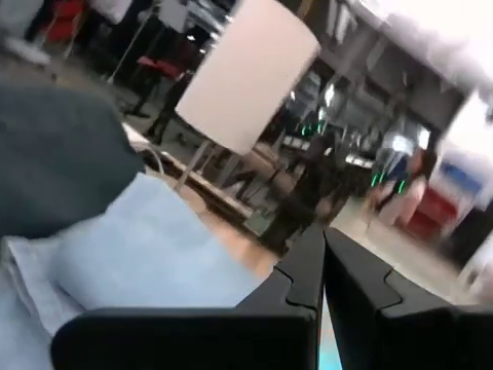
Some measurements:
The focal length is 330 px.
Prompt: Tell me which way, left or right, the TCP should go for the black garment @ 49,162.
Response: left

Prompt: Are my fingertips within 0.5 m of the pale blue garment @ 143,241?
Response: yes

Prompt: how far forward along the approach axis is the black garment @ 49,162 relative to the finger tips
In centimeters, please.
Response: 26.0

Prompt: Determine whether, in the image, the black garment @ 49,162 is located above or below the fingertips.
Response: above

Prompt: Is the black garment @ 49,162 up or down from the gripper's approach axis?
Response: down

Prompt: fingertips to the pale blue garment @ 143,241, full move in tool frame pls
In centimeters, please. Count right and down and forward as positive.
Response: -16.1, 11.2, 20.5

